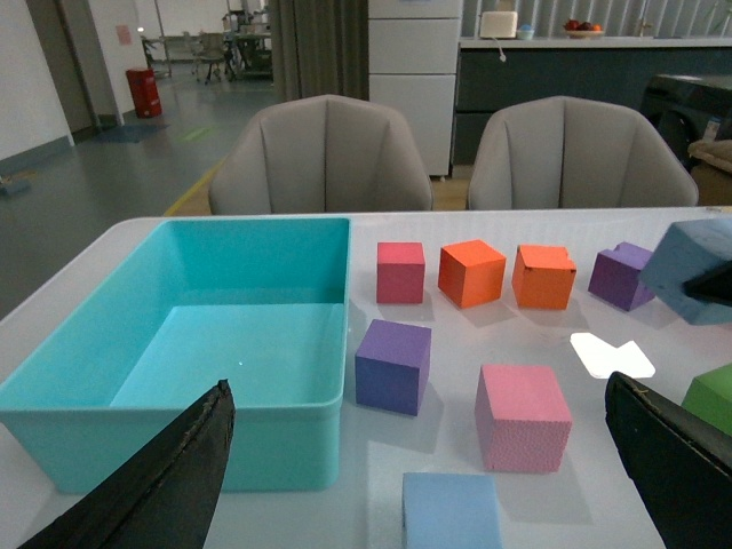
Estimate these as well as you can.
The spot at pixel (365,113) appears at a camera distance of 40.5 inches.
The estimated distance from the spot at pixel (276,500) to the spot at pixel (365,113) is 34.4 inches.
Between the spot at pixel (173,451) and the spot at pixel (140,276), the one lying at greater depth is the spot at pixel (140,276).
Judging by eye, the spot at pixel (215,205) is 38.5 inches from the camera.
The distance from the camera to the spot at pixel (276,500) comes out to 13.9 inches.
Looking through the camera, the spot at pixel (450,350) is about 20.1 inches away.
The z-distance from the camera to the spot at pixel (361,196) is 40.5 inches.
